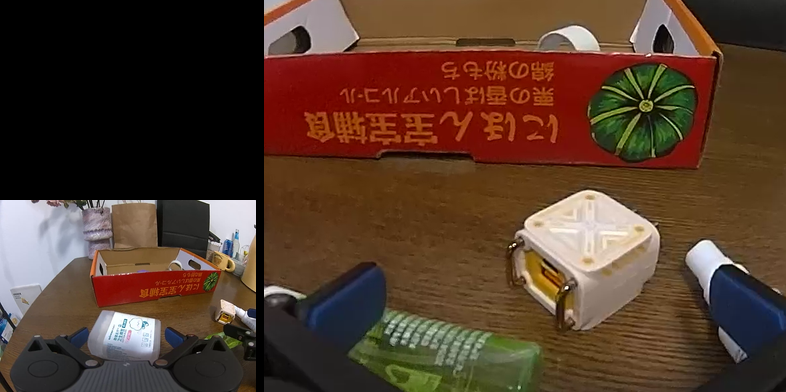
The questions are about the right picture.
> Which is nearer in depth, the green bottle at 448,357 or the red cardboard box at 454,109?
The green bottle is in front.
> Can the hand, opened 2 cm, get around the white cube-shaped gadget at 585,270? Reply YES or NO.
NO
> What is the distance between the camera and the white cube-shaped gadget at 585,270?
16.9 cm or so.
